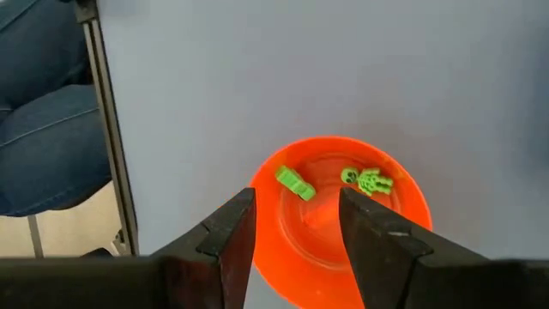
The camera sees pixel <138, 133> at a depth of 27.4 cm.
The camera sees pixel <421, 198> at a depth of 15.5 cm.
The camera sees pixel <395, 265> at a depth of 6.9 cm.
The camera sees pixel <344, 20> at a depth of 20.1 cm.
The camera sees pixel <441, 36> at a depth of 18.2 cm.
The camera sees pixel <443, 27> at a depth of 18.1 cm.
